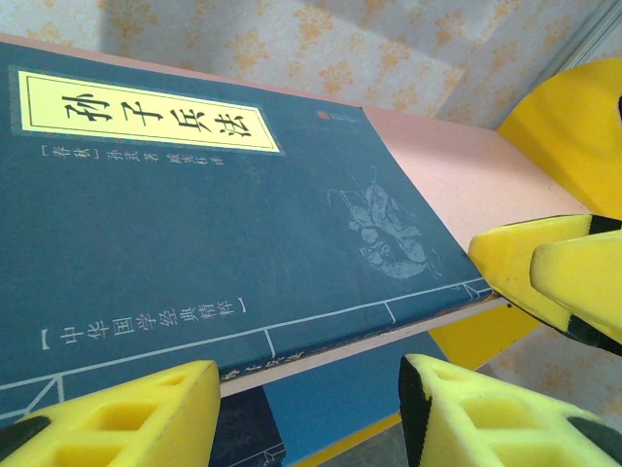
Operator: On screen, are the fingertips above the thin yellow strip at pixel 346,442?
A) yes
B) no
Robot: A) yes
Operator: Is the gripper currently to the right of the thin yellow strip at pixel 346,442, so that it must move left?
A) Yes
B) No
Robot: B) No
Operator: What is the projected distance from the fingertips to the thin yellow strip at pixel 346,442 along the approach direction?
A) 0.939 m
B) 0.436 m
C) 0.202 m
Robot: C) 0.202 m
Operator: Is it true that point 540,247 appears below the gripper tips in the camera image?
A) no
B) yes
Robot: A) no
